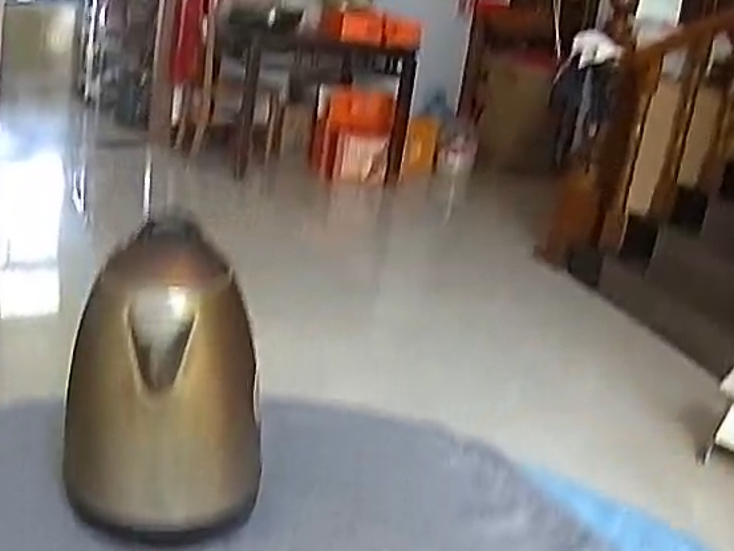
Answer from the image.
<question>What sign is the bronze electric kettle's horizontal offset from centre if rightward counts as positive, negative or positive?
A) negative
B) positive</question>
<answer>A</answer>
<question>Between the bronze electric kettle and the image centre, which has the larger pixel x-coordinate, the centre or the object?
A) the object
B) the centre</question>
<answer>B</answer>
